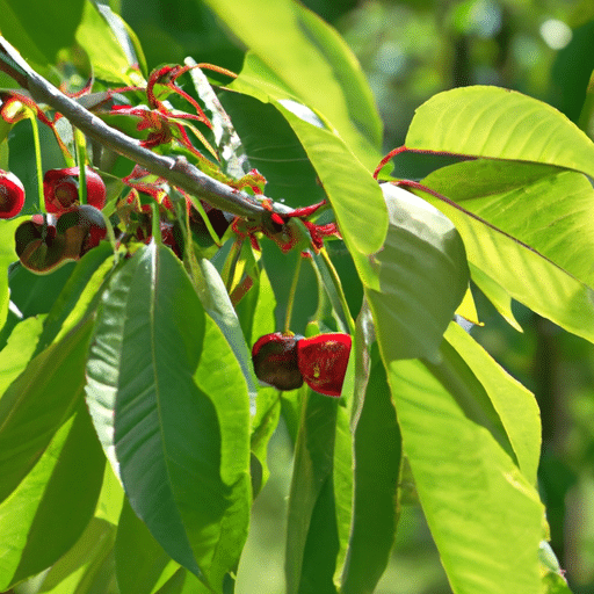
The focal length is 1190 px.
- Estimate the camera's range to the red cherry near (324, 362). Give it in m. Answer in JSON.
- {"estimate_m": 0.420}
- How far is the fruit cluster near (59, 218) from me, looking through this camera, in m? Answer in JSON.
- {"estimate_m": 0.423}
- How much is the distance from the fruit cluster near (59, 218) to the red cherry near (324, 362), in m? Answer in JSON.
- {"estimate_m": 0.107}
- Is the spot at (230, 164) in front of the spot at (194, 483), as seen from the camera? Answer in JSON.
- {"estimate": false}
- Tell me how far into the scene the shaded leaf near (274, 150) sits, measured from the camera. Give it in m. Answer in JSON.
- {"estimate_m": 0.503}
- Using depth, how far is the spot at (230, 164) from the cherry stem near (37, 161), in m? Answer in JSON.
- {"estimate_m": 0.079}
